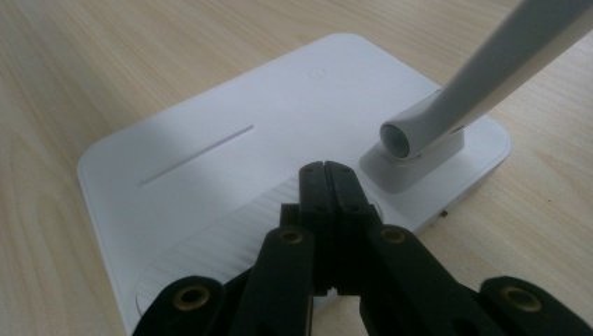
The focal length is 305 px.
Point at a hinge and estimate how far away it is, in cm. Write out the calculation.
Pixel: (398, 140)
Edges: (380, 127), (408, 154)
Span in the image = √((408 - 380)² + (154 - 127)²) = 39 px
True span ≈ 1.4 cm
Distance from the camera = focal length × true span / span in the image = 305 × 1.4 / 39 = 10.9 cm
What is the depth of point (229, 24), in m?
0.223
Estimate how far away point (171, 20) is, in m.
0.228
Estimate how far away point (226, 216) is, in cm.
11.9
